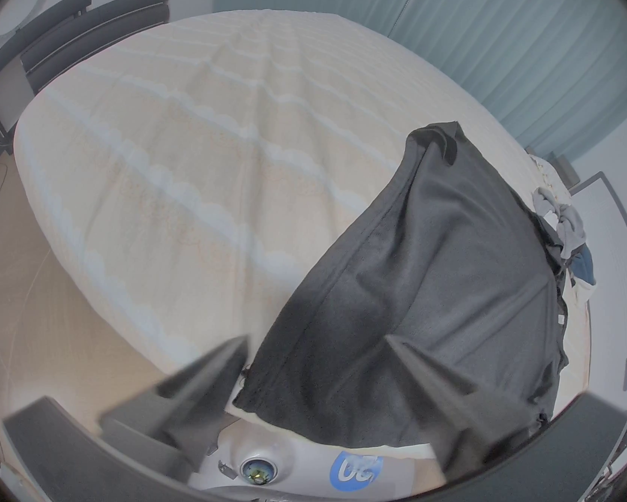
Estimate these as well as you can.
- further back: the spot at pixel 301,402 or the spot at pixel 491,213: The spot at pixel 491,213
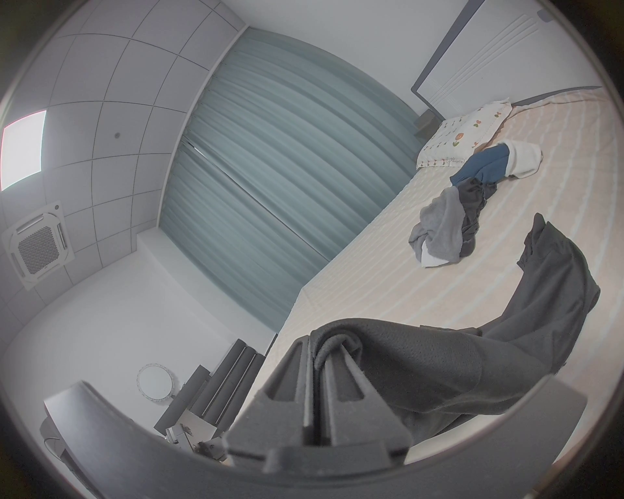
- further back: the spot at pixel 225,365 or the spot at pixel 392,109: The spot at pixel 225,365
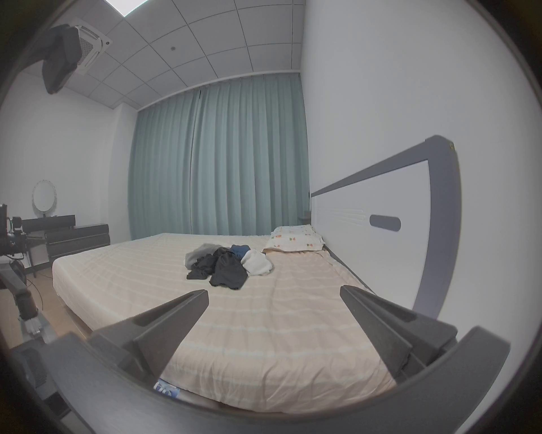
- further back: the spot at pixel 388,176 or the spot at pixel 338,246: The spot at pixel 338,246
